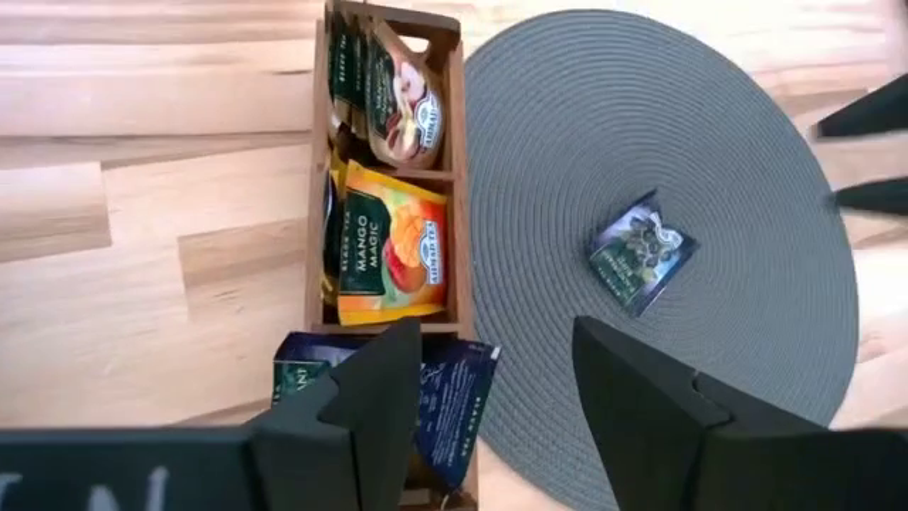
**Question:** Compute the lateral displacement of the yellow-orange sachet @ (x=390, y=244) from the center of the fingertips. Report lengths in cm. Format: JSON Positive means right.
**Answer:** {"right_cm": -4.0}

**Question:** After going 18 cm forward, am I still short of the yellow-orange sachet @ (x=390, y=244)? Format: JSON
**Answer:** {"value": false}

